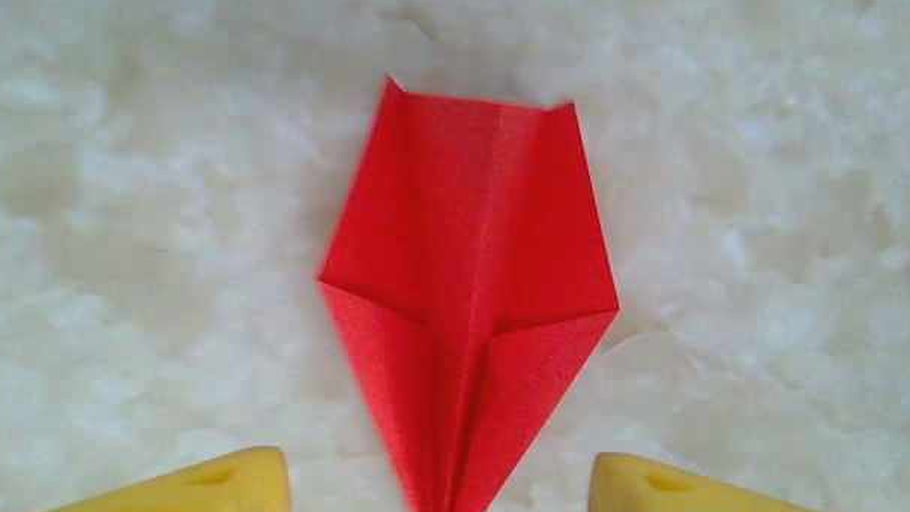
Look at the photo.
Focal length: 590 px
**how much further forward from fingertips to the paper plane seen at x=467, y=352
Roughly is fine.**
Approximately 12 centimetres.

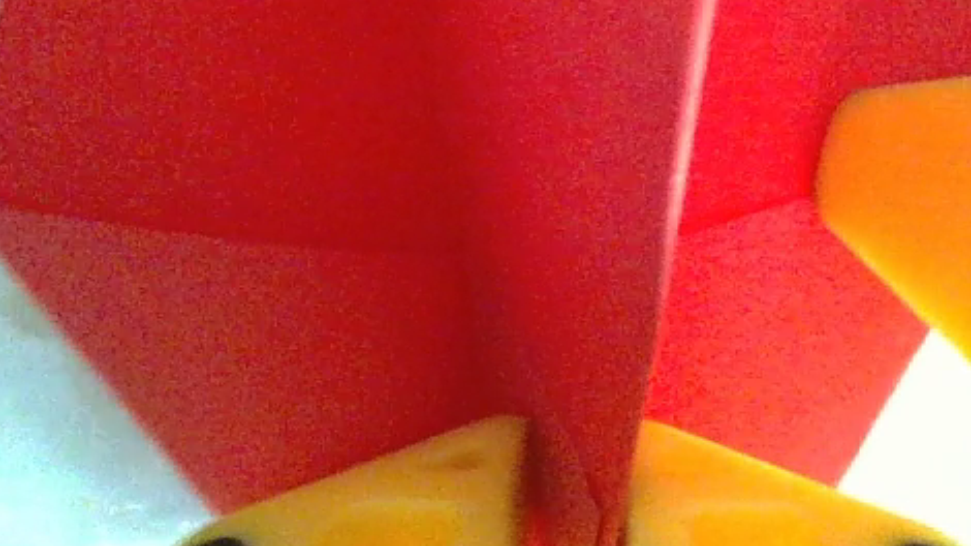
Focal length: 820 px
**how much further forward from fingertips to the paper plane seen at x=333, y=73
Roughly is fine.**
Approximately 2 centimetres.

